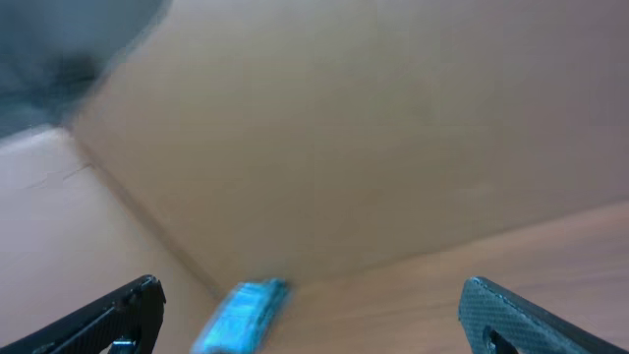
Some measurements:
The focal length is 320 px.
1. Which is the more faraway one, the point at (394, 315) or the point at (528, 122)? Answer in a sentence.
For the point at (394, 315) versus the point at (528, 122), the deeper object is the point at (394, 315).
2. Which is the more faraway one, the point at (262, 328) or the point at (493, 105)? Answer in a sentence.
For the point at (262, 328) versus the point at (493, 105), the deeper object is the point at (262, 328).
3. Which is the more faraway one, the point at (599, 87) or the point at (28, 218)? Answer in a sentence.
For the point at (599, 87) versus the point at (28, 218), the deeper object is the point at (28, 218).
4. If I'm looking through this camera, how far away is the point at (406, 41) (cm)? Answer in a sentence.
From the lens, the point at (406, 41) is about 53.1 cm away.
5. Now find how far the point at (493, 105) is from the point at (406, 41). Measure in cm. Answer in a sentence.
The direct distance between the point at (406, 41) and the point at (493, 105) works out to 18.0 cm.
